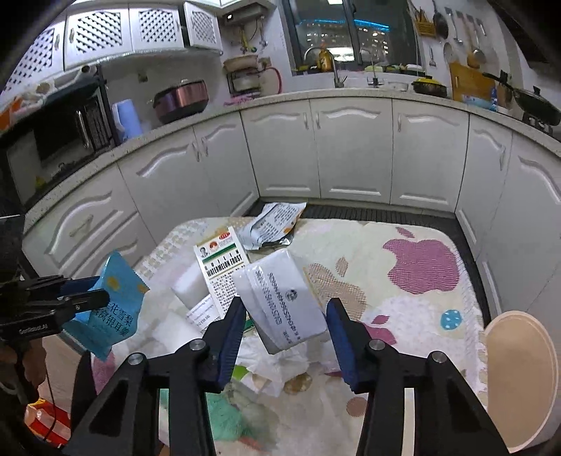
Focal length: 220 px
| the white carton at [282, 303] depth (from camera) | 114 mm |
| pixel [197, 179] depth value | 959 mm |
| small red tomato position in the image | not visible |
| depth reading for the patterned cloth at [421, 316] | 205 mm |
